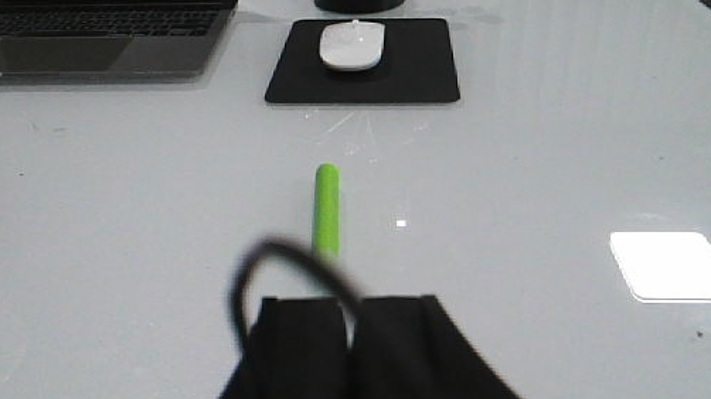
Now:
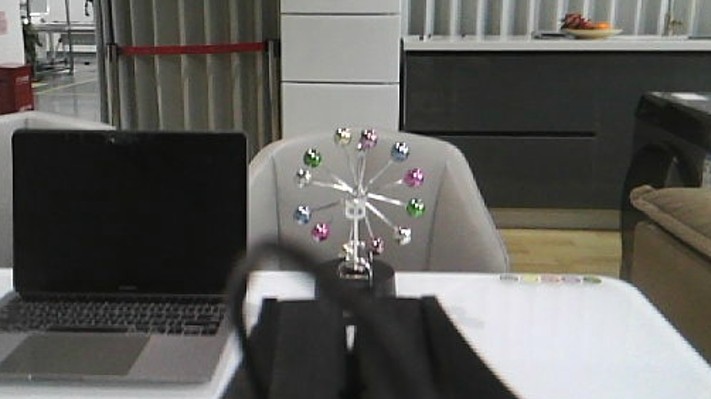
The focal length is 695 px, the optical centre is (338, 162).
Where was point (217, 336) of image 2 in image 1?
[206, 37]
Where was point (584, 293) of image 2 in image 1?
out of view
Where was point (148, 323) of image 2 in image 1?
[129, 27]
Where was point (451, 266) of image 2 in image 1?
out of view
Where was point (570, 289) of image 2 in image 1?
out of view
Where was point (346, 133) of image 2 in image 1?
out of view
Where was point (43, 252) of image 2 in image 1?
out of view
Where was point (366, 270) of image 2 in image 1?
out of view
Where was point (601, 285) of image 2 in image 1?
out of view
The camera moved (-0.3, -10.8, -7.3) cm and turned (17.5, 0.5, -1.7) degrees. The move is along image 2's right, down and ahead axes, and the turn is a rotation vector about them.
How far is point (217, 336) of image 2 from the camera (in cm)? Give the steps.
Match in image 1: (206, 37)
Lens distortion: small
Corrected for the turn = (206, 37) rotated by (-17.5, -0.5, 1.7) degrees = (201, 247)
Shift in y = 247 − 336 = -89 px
Pixels from centre = 247 − 162 = 85 px
Depth = (focal length × move down − pixels from centre × move ahead) / shift = (695 × (-10.8) − 85 × (-7.3)) / (-89) = (-7506 − (-620.5)) / (-89) = -6885.5 / (-89) = 77.4 cm
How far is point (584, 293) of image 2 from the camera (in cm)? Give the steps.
Match in image 1: out of view, so can't triangulate
Depth by eye ≈ 91.0 cm
